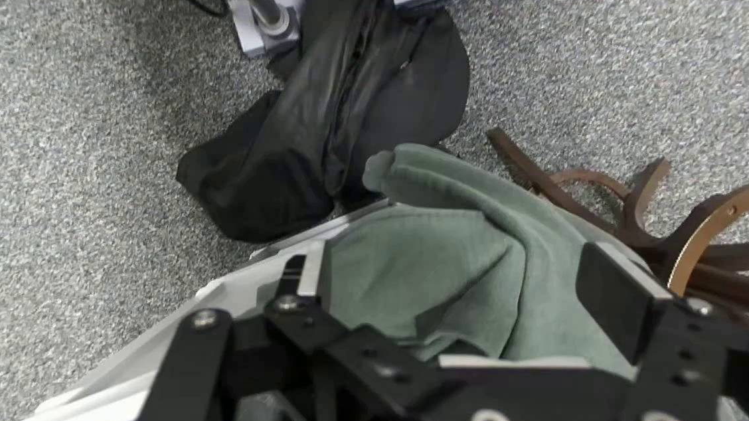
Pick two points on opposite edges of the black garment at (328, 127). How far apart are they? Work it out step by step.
True size ≈ 55.2 cm
Edges: (251, 242), (408, 11)
Size in pixels = √((408 − 251)² + (242 − 11)²) = 279 px
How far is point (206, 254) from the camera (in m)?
1.02
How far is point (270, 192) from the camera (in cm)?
84.4
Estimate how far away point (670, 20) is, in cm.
96.9
